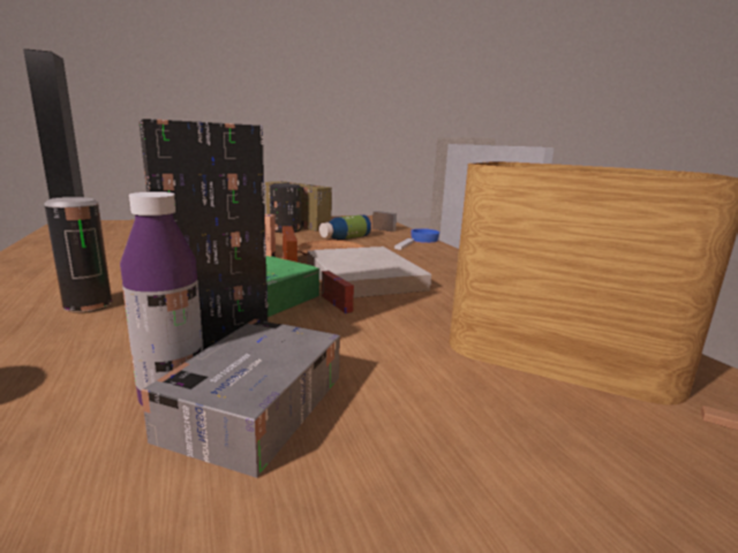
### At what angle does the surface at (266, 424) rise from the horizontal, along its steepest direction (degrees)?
90°

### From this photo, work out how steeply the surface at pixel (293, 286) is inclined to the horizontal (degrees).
90°

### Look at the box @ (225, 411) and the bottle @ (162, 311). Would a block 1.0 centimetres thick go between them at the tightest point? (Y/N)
N

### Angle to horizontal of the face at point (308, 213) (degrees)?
90°

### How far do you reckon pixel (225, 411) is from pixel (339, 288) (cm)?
30.0 centimetres

